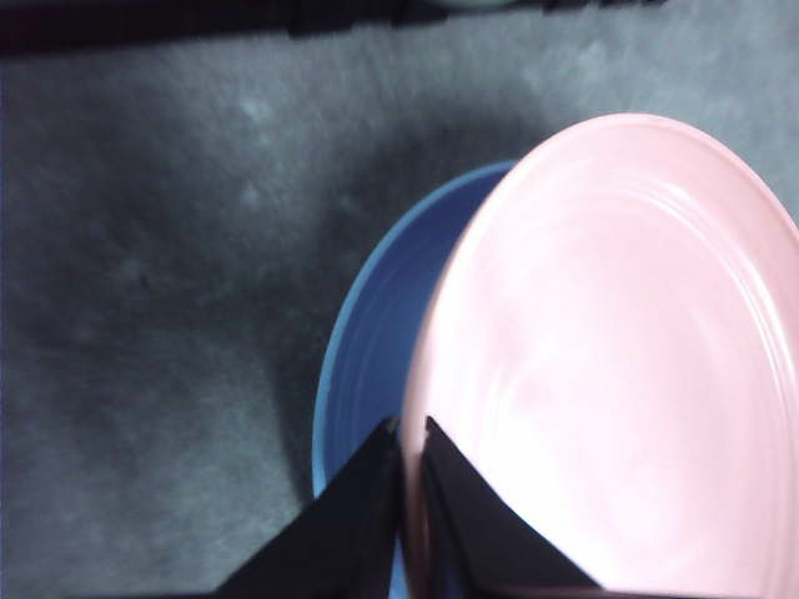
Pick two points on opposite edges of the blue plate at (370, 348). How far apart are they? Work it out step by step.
Real size ≈ 10.5 cm
Opposite edges: (313, 485), (452, 181)
Size in the image = √((452 - 313)² + (485 - 181)²) = 334 px
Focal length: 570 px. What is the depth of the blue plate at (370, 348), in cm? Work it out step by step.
Distance from the camera = focal length · real size / size in the image = 570 · 10.5 / 334 = 17.9 cm
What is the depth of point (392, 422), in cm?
12.1
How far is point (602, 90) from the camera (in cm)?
27.6
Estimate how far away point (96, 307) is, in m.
0.163
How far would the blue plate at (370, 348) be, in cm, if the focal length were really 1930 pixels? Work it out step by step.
Distance from the camera = focal length · real size / size in the image = 1930 · 10.5 / 334 = 60.7 cm
